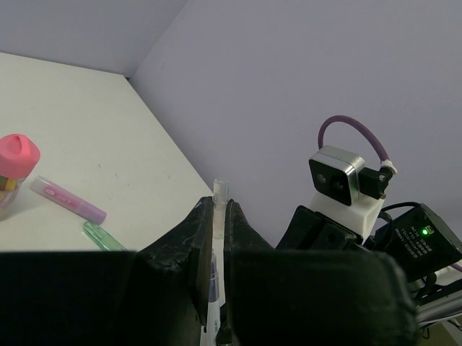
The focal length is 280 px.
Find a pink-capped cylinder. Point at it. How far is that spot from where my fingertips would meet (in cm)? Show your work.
Where the fingertips would meet: pixel (219, 207), depth: about 14.9 cm
Pink-capped cylinder: pixel (45, 187), depth: about 42.5 cm
Ahead = object depth - fingertip depth = 42.5 - 14.9 = 27.6 cm
Right of the fingertips: about -27.4 cm
Down from the fingertips: about 0.2 cm
Distance = sqrt(ahead^2 + right^2 + down^2) = sqrt(27.6^2 + (-27.4)^2 + 0.2^2) = 38.9 cm
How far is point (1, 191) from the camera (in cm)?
32.7
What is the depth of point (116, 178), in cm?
56.4
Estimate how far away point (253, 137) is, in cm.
76.6
